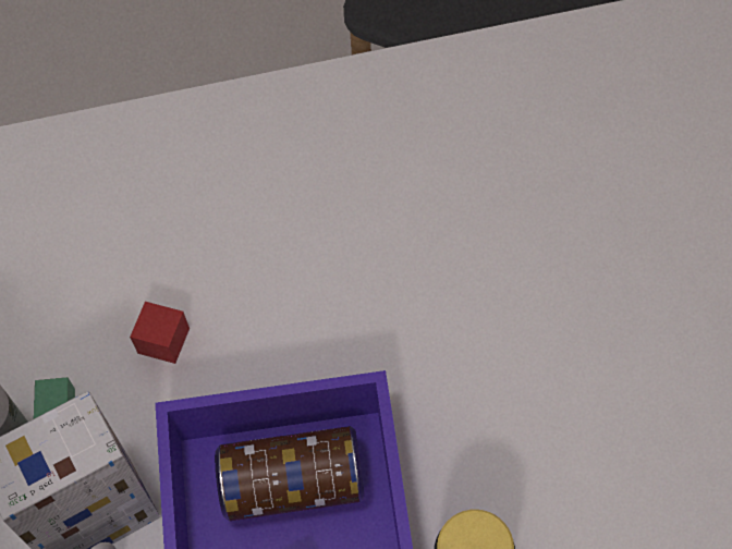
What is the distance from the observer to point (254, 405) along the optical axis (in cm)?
110.8

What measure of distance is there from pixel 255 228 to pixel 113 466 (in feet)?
1.127

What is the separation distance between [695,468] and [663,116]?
382mm

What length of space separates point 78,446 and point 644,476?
0.493 meters

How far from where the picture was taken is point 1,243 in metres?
1.263

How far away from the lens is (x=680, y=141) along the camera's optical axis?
1.291 meters

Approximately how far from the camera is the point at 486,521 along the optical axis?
997 mm

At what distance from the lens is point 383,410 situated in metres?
1.087

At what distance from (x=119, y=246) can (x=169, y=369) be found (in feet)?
0.474

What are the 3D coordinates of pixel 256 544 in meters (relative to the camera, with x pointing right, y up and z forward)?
(-0.095, -0.235, 1.111)

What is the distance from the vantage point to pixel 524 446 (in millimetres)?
1146

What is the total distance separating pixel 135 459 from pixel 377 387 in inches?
9.27

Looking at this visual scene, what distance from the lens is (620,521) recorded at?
1111 millimetres

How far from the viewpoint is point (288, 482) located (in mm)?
1072

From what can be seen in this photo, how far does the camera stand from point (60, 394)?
1.155m

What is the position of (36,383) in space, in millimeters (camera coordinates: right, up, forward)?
(-298, -99, 1160)

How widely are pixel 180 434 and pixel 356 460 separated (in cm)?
17.2

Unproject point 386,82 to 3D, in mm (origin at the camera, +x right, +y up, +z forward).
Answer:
(21, 202, 1337)
